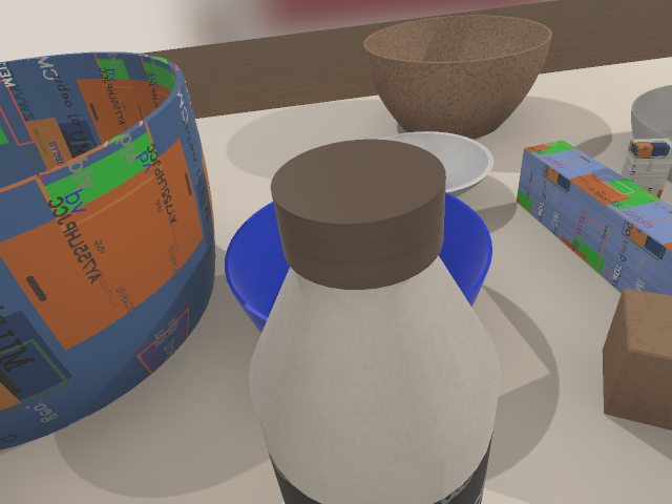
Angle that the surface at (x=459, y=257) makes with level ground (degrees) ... 74 degrees
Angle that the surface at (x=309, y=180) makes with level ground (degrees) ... 0 degrees
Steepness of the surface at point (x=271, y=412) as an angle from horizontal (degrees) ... 63 degrees
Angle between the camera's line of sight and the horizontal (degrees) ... 36 degrees
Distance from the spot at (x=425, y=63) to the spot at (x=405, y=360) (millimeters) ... 344 mm
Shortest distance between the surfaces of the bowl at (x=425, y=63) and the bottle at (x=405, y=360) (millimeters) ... 293 mm
